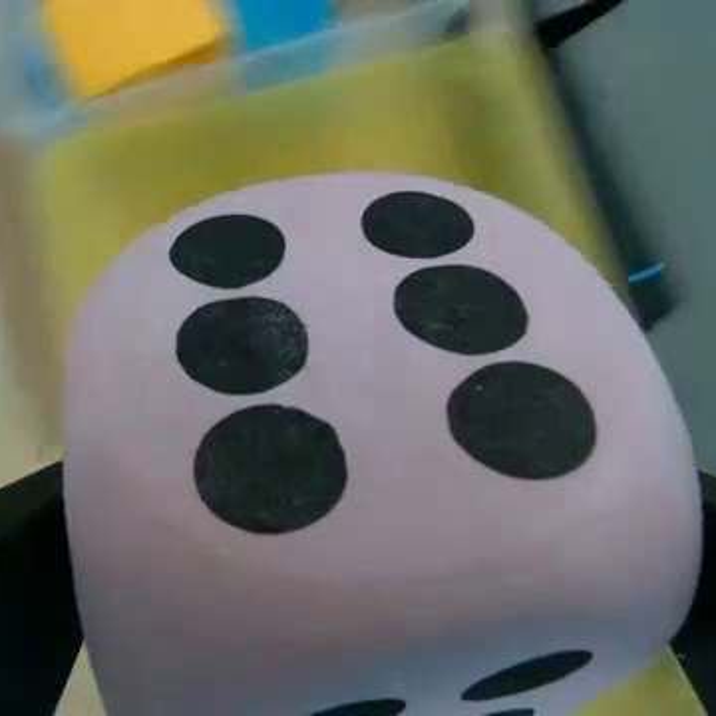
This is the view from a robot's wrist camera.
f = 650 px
### How far is the die from the end of the gripper fingers? Roughly is fine.
Around 0.04 m, I'd say.

